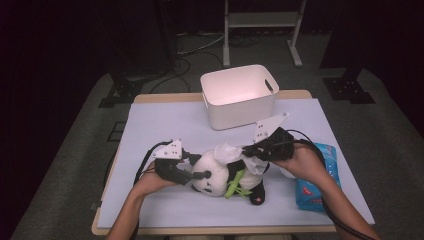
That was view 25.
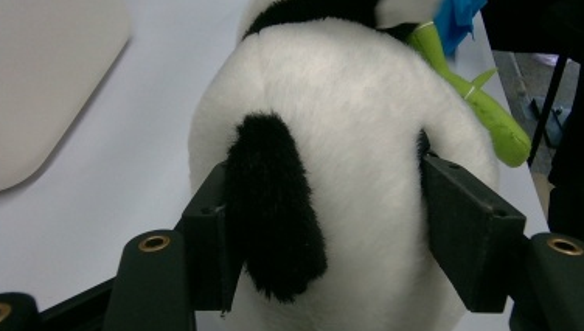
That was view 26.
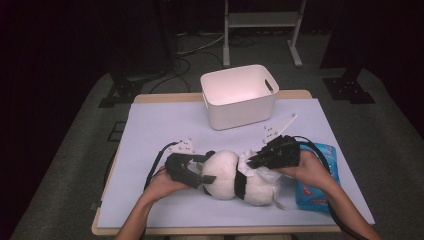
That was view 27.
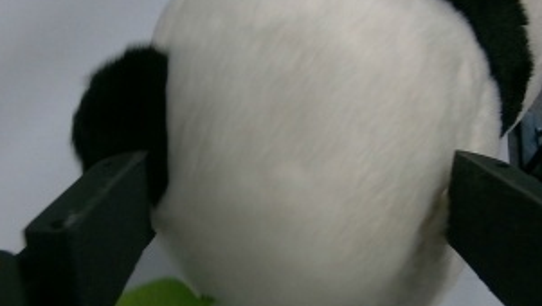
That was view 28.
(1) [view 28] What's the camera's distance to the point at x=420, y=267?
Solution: The point at x=420, y=267 sits about 110 mm away.
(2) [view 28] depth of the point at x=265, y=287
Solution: Somewhere near 108 mm.
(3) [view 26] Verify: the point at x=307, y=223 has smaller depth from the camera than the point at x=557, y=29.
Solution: Yes
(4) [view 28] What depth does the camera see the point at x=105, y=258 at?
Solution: About 72 mm from the camera.
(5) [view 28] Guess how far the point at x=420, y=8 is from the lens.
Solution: That's 113 mm.
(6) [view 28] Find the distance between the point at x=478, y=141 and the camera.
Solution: Approximately 125 mm.
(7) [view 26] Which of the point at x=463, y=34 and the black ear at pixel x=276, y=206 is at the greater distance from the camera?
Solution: Looks like the point at x=463, y=34.
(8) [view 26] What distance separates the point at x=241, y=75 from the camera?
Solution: Somewhere near 84 mm.
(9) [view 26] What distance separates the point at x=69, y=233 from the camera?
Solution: It's roughly 212 mm from the lens.
